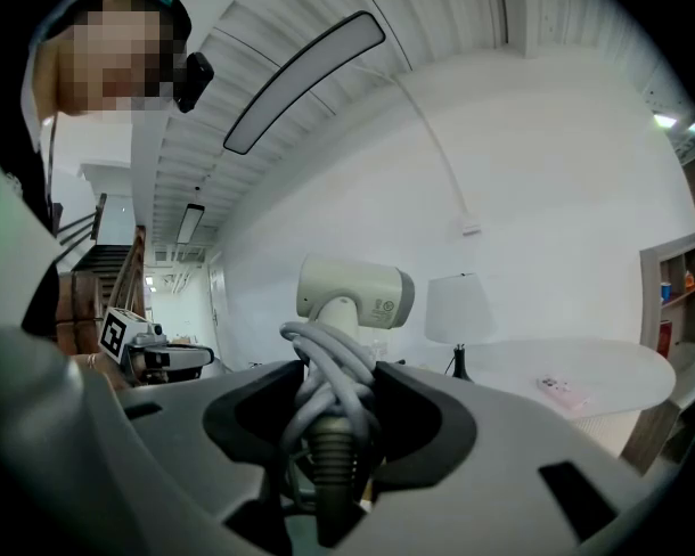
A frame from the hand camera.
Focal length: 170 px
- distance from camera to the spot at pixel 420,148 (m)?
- 0.825 m
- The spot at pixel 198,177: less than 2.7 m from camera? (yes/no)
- yes
